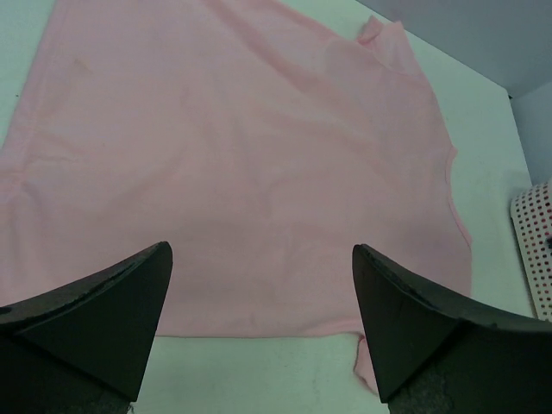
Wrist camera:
| the point at (299, 262) compared to the point at (84, 139), nearer | the point at (84, 139) |
